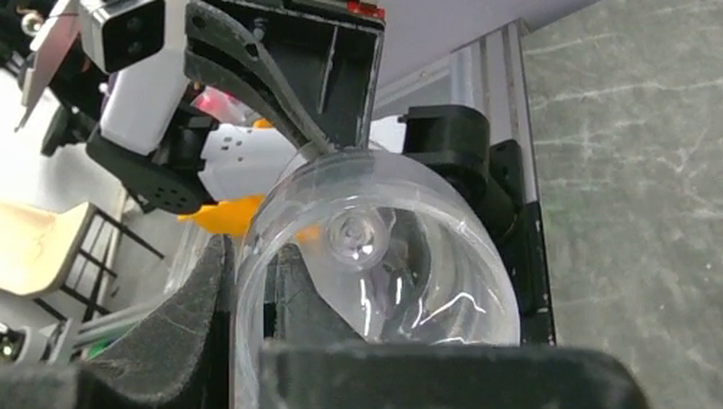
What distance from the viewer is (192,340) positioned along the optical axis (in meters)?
0.082

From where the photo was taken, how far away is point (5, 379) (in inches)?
1.25

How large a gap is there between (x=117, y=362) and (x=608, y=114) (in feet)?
2.029

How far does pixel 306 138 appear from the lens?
0.305m

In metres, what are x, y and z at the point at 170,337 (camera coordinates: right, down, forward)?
(-0.026, 0.018, 0.083)

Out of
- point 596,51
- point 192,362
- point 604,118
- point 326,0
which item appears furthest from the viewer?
point 596,51

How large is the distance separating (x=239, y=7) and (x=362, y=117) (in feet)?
0.264

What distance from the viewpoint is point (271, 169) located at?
22.17 inches

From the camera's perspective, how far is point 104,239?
108.26 inches

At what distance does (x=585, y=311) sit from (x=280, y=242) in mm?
448

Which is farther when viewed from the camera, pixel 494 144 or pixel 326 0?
pixel 494 144

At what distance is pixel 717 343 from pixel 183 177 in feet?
1.431

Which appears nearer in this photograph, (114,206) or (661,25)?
(661,25)

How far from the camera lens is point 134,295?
2.543 m

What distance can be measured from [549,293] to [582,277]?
3.0 centimetres

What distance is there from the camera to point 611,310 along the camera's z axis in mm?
515

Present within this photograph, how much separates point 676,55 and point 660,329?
27.3 centimetres

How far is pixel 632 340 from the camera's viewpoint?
19.38 inches

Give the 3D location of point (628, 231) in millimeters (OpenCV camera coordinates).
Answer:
(218, 21, 544)

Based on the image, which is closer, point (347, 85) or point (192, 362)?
point (192, 362)

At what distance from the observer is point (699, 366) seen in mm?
457

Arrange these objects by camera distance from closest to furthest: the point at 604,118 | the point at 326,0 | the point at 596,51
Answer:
the point at 326,0 → the point at 604,118 → the point at 596,51

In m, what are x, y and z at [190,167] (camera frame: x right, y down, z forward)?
(-0.159, -0.034, 0.565)
